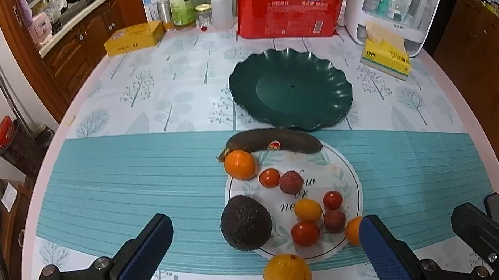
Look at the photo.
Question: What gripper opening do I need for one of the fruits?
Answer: roughly 3.8 centimetres

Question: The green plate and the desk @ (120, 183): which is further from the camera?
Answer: Looks like the green plate.

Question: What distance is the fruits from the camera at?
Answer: About 27.5 centimetres from the camera.

